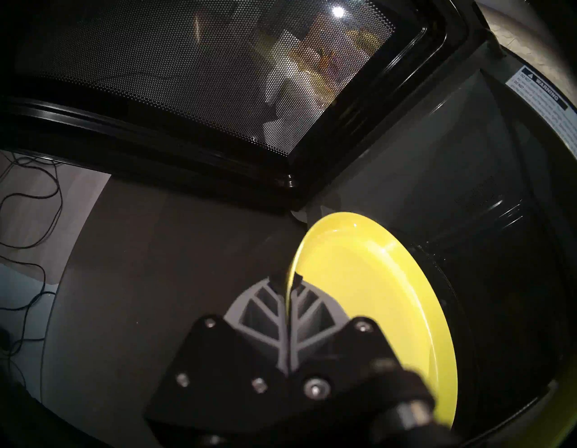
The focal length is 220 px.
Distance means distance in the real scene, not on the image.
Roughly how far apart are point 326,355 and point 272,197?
21.6 centimetres

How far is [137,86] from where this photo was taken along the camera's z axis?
14.8 cm

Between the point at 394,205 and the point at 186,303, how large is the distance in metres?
0.292

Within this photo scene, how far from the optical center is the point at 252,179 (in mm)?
235

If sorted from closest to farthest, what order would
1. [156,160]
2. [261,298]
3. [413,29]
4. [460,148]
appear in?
[261,298] → [413,29] → [156,160] → [460,148]

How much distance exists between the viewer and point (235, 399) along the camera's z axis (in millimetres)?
48

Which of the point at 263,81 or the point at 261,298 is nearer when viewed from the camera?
the point at 261,298

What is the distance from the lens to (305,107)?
19.2cm

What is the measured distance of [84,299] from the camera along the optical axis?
13.8 cm

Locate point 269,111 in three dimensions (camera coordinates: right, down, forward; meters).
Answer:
(-0.015, -0.095, 0.190)

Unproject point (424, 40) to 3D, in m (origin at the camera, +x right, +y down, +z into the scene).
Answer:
(0.108, -0.138, 0.139)

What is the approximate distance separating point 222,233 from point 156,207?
0.070 metres

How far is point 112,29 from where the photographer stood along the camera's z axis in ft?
0.351

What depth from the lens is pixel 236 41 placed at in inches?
5.43

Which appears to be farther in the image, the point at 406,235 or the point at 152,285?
the point at 406,235

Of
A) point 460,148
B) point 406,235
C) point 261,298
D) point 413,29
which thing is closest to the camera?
point 261,298

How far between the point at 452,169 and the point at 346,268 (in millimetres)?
206

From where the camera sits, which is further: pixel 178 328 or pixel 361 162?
pixel 361 162

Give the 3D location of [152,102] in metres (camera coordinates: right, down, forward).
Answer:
(-0.107, -0.094, 0.161)

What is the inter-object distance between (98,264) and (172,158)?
0.365 ft

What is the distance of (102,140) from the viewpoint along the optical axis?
0.161m

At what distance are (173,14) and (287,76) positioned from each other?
9.3cm

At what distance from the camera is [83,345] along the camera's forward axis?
12.1 centimetres
